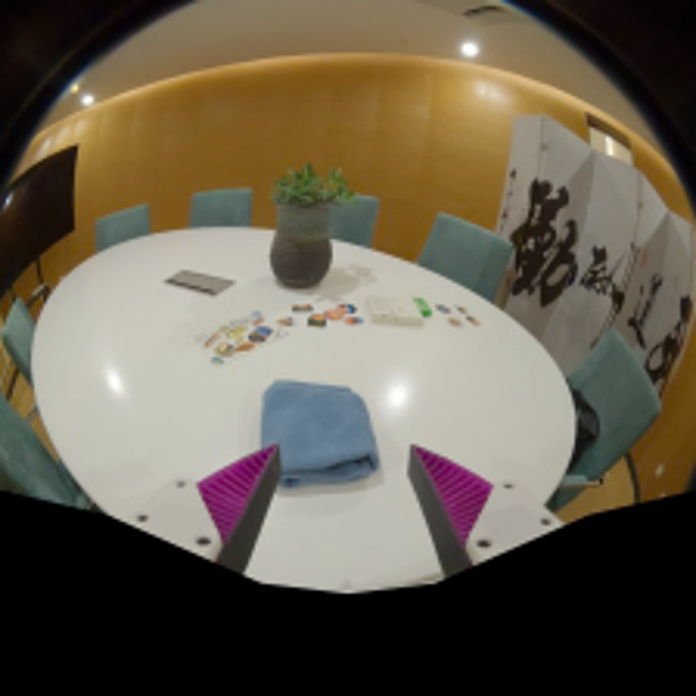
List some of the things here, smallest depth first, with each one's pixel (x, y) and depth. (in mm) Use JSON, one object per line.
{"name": "folded blue cloth", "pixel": [321, 433], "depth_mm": 392}
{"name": "green potted plant", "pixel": [302, 200], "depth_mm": 666}
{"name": "dark gray vase", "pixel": [302, 243], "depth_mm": 753}
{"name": "colorful sticker", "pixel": [340, 312], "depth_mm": 776}
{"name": "gray flat box", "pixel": [197, 281], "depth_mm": 841}
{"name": "teal chair", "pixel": [458, 250], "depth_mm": 1356}
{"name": "teal chair", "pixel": [212, 206], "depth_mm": 1582}
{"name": "teal chair", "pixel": [352, 222], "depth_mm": 1595}

